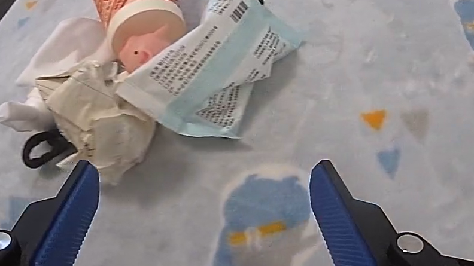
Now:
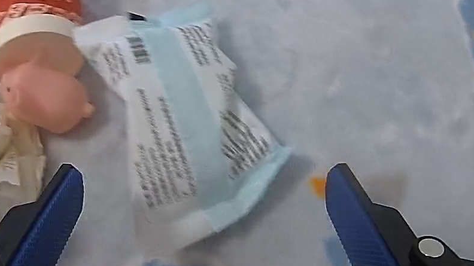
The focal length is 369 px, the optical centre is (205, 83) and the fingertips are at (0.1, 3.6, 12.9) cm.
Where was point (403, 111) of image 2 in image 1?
[420, 72]
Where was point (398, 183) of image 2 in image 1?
[422, 115]
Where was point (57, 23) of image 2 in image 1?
[171, 5]
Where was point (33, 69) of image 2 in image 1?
[154, 38]
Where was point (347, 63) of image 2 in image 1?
[377, 43]
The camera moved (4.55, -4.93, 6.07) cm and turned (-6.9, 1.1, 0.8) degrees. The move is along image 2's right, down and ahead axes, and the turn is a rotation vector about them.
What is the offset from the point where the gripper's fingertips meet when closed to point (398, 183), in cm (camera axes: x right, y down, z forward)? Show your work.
In image 1: (422, 115)
Lens distortion: noticeable, but triangulation still works here
Corrected for the turn = (422, 115) rotated by (6.9, -1.1, -0.8) degrees = (412, 67)
Disparity in y = 67 - 183 = -116 px
Pixels from centre = 67 - 83 = -16 px
Depth = (focal length * move down - pixels from centre * move ahead) / disparity = (369 * (-4.93) - (-16) * 6.07) / (-116) = (-1819.17 - (-97.12)) / (-116) = -1722.05 / (-116) = 14.8 cm
Right of the camera ~ 8.9 cm
Down from the camera ~ 4.6 cm
Offset = (right, down, depth) - fingertips = (8.9, 4.6, 14.8) - (0.1, 3.6, 12.9) = (8.8, 1.0, 1.9) cm
Between the fingers? no
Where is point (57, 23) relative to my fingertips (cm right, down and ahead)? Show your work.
In image 1: (171, 5)
Lens distortion: too large to triangulate
Depth ~ 17.0 cm
Right of the camera ~ -7.3 cm
Down from the camera ~ -3.0 cm
Offset = (right, down, depth) - fingertips = (-7.3, -3.0, 17.0) - (0.1, 3.6, 12.9) = (-7.4, -6.6, 4.1) cm
Between the fingers? no
